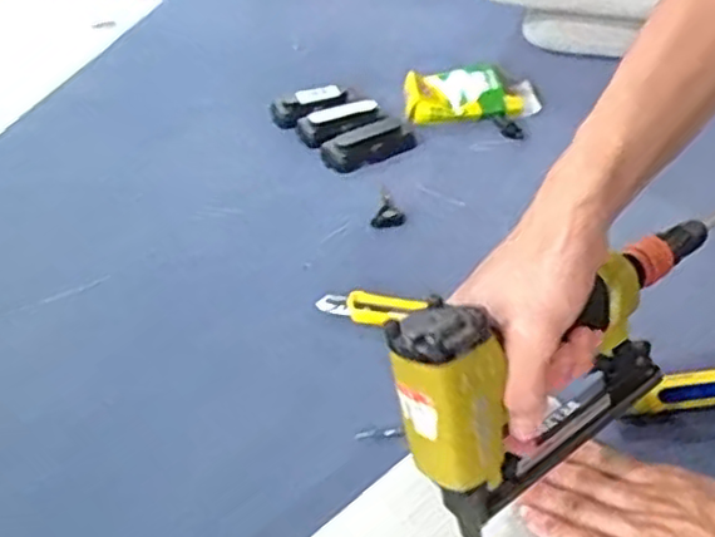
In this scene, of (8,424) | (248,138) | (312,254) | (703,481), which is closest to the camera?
(703,481)

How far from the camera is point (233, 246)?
2.691 feet

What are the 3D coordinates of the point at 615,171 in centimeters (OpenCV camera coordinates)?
(13.3, -5.0, 41.9)

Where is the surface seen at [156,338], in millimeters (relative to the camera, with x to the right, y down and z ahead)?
(-188, 65, 744)

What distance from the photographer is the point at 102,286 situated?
78.3 cm

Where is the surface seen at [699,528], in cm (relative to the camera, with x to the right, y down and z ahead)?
(19.2, 14.6, 45.4)

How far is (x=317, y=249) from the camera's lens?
80.6 cm

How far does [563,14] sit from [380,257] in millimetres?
492

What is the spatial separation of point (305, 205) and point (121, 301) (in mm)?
220

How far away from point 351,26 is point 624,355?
88.3 cm

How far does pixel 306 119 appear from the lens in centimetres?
96.9

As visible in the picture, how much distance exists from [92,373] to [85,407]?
0.036m

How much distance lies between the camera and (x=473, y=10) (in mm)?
1240

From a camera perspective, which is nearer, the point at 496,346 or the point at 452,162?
the point at 496,346

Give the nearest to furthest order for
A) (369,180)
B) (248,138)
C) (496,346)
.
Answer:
(496,346)
(369,180)
(248,138)

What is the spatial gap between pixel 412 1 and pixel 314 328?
0.735 metres

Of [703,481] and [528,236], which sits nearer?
[528,236]

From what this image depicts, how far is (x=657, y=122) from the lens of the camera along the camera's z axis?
419 mm

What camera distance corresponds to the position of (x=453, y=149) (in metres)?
0.937

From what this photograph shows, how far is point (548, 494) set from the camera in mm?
499

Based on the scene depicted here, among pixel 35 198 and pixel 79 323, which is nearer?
pixel 79 323

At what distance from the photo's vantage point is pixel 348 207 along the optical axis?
85.7cm

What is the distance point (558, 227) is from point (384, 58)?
31.88 inches
